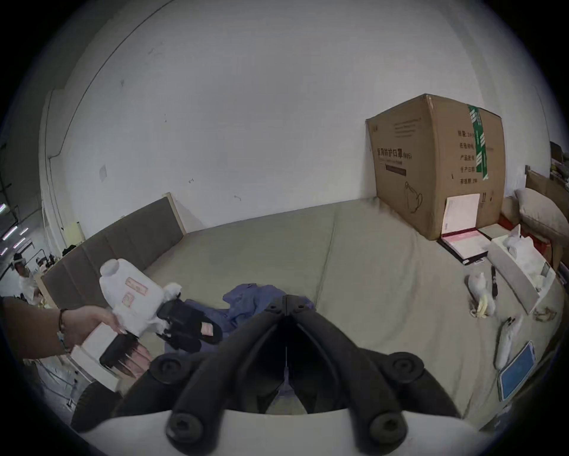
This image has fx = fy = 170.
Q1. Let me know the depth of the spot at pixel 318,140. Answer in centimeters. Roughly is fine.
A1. approx. 92 cm

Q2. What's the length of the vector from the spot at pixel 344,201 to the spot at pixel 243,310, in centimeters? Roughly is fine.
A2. approx. 88 cm

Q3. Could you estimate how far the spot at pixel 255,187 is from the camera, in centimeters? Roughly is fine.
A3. approx. 109 cm

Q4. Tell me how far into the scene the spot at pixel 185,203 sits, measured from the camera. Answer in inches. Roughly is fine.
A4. approx. 47 in

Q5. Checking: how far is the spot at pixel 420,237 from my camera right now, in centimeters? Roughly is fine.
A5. approx. 49 cm

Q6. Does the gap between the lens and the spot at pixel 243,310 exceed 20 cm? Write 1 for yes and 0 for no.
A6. 1

